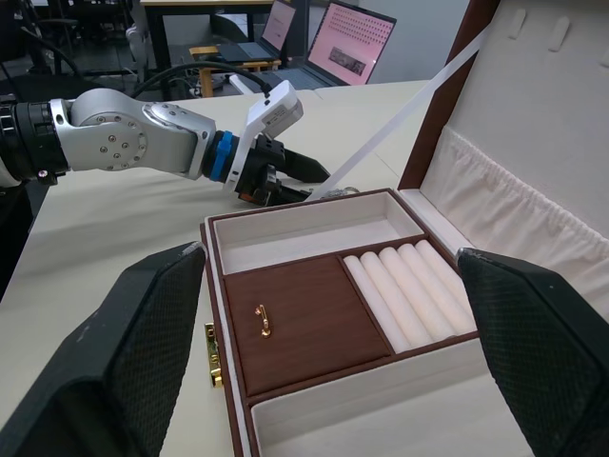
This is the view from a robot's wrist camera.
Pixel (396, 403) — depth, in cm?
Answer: 20.3 centimeters
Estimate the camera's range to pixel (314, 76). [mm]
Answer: 1182 millimeters
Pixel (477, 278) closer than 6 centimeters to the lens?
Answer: Nope
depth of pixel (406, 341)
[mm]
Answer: 195 millimeters
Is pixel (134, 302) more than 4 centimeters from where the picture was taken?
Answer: Yep
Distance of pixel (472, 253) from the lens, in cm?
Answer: 9.7 centimeters
